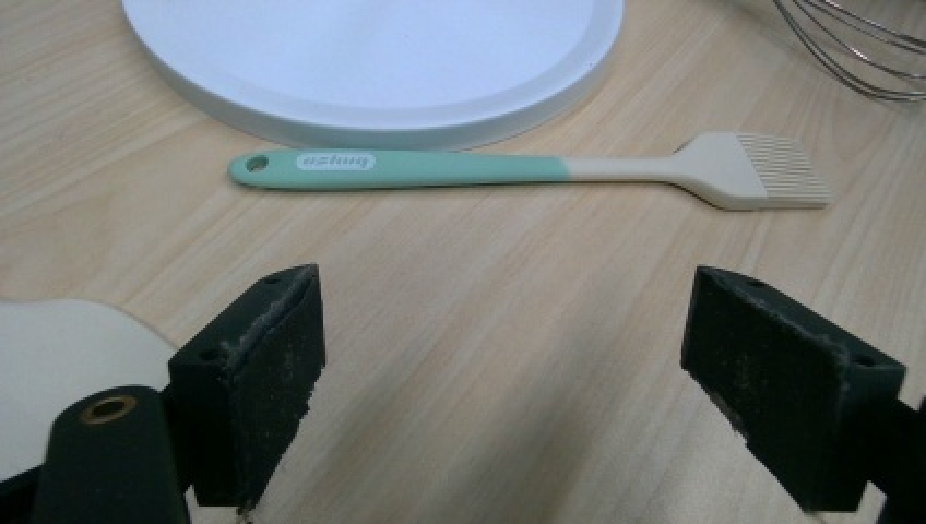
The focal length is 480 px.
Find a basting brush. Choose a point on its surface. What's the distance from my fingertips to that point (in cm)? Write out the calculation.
Where the fingertips would meet: at (503, 293), depth ≈ 11.4 cm
Basting brush: at (525, 167), depth ≈ 15.8 cm
Forward = object depth - fingertip depth = 15.8 - 11.4 = 4.4 cm
Right of the fingertips ≈ 1.1 cm
Down from the fingertips ≈ -3.9 cm
Straight-line distance = √(forward² + right² + down²) = √(4.4² + 1.1² + (-3.9)²) = 6.0 cm
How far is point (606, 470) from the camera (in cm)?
11.9
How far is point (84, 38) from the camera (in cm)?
18.0
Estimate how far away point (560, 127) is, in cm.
17.9
